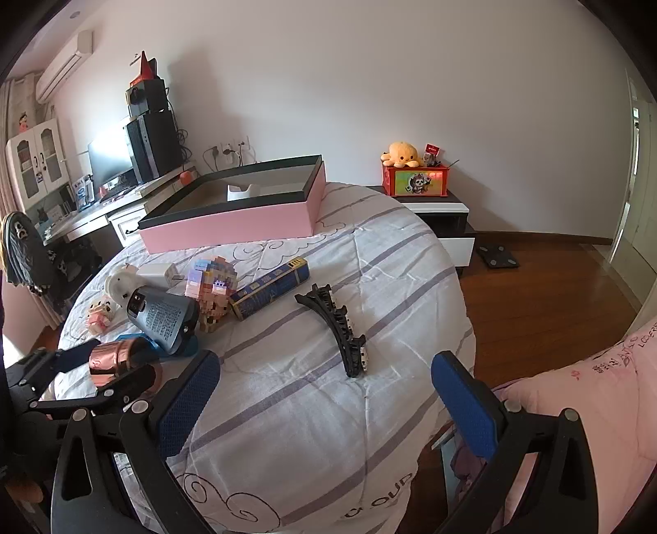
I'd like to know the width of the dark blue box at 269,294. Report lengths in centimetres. Approx. 2.4 cm
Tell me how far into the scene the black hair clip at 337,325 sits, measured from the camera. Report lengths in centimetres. Approx. 17.6 cm
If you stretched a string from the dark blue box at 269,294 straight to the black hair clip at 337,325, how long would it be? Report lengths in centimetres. Approx. 7.4 cm
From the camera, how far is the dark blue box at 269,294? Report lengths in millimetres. Approx. 219 mm
